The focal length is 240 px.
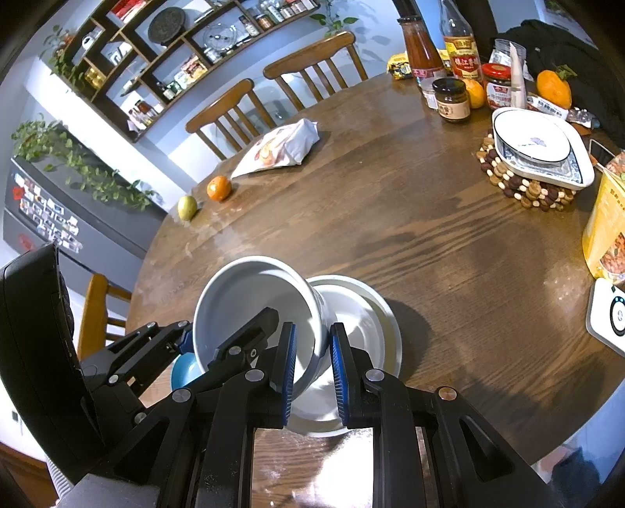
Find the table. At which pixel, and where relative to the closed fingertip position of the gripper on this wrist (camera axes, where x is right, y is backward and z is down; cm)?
(430, 254), offset (13.0, -11.0, -5.0)

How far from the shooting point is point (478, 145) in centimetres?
26.4

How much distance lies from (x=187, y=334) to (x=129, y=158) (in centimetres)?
155.4

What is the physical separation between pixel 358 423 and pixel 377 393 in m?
0.012

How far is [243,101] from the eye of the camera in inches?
44.25

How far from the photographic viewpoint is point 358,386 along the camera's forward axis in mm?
76

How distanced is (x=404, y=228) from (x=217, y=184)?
42.5 centimetres

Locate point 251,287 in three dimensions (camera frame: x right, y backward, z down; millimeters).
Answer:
(-36, -144, 12)

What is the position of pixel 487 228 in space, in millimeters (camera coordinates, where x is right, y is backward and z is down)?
(199, -215, -43)

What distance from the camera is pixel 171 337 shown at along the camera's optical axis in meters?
0.131

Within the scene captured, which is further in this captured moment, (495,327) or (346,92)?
(346,92)

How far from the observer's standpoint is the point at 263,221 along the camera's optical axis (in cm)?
41.2

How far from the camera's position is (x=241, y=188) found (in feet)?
1.696

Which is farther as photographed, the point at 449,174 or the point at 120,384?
the point at 449,174

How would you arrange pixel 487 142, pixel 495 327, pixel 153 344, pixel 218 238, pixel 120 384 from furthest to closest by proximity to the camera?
pixel 218 238 → pixel 487 142 → pixel 495 327 → pixel 153 344 → pixel 120 384

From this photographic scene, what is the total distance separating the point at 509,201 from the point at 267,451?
1.361 feet

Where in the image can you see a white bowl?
[254,313]

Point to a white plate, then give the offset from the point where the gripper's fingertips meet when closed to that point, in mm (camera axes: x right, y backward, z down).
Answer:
(367, 332), offset (44, -53, 16)

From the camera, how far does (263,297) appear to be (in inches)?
5.87

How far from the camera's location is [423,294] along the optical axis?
8.83 inches
